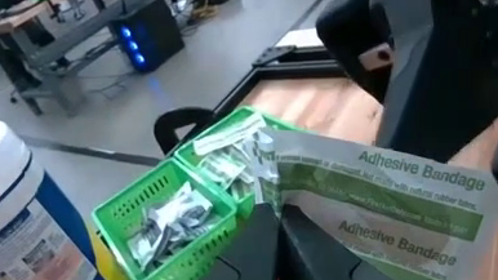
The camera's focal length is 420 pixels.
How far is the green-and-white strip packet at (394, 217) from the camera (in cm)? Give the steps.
Physical size ≈ 4.9 cm
Edges: (280, 192), (491, 240)
Size in the image = sqrt((491 - 280)^2 + (240 - 192)^2) = 216 px
Depth = focal length * physical size / size in the image = 420 * 4.9 / 216 = 9.5 cm
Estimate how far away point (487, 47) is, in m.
0.14
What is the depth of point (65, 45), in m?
3.34
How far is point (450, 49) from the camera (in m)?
0.13
